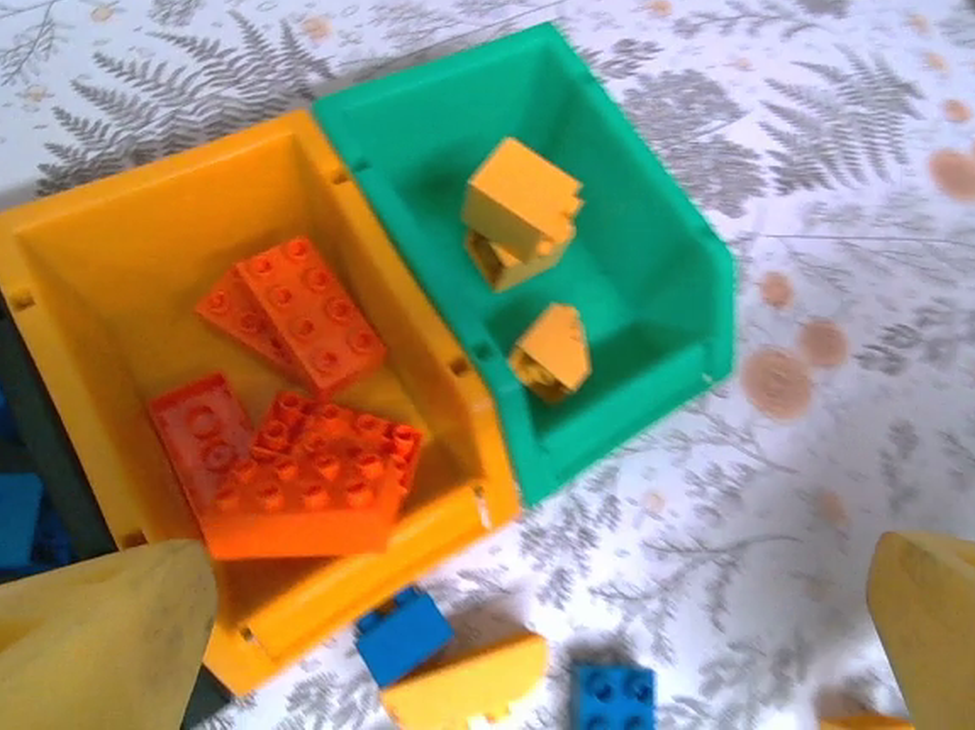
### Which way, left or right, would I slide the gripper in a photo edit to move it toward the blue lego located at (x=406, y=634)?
left

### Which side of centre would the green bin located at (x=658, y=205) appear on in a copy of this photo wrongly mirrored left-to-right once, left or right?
left

